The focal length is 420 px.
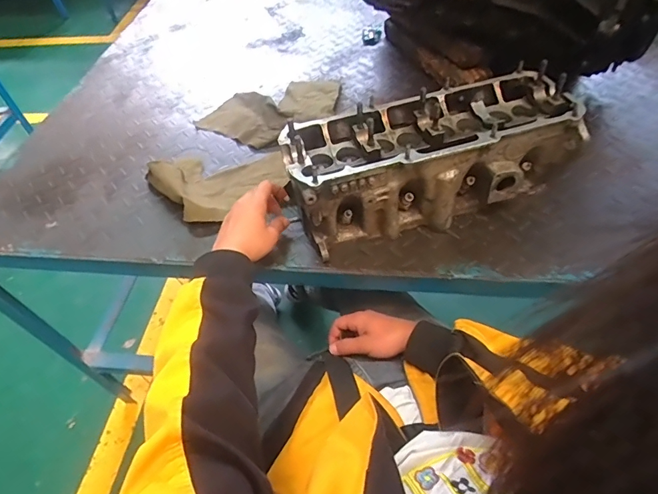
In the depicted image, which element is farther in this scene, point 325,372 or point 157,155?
point 157,155

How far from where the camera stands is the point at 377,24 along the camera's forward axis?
3.590 ft

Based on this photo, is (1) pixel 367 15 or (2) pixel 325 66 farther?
(1) pixel 367 15

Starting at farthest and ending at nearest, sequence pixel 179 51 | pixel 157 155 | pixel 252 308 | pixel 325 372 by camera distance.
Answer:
pixel 179 51
pixel 157 155
pixel 325 372
pixel 252 308

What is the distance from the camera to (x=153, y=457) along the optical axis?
1.060 feet

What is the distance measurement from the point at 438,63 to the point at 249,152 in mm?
449

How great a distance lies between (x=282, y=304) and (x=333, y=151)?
32.91 inches

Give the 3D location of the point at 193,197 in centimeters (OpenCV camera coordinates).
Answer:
(-21.0, -7.7, 65.8)

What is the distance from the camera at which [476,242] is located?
614 mm

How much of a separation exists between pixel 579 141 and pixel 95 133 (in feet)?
2.784

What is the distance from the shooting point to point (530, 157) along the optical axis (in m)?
0.616

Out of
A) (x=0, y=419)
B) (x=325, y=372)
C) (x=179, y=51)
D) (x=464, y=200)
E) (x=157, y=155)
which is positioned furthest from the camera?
(x=0, y=419)

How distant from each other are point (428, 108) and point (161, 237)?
440mm

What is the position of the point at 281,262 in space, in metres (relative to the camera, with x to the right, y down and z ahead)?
(-0.068, 0.022, 0.605)

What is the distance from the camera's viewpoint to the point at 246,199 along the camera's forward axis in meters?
0.577

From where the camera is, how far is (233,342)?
41.7 cm

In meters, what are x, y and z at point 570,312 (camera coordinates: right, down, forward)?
(0.327, 0.088, 0.573)

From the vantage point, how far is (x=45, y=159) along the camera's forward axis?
31.25 inches

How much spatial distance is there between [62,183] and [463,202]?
0.686m

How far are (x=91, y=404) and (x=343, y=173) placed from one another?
3.609 feet

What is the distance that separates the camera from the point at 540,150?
2.003ft

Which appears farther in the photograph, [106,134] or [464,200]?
[106,134]

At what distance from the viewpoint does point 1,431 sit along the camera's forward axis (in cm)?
116.9
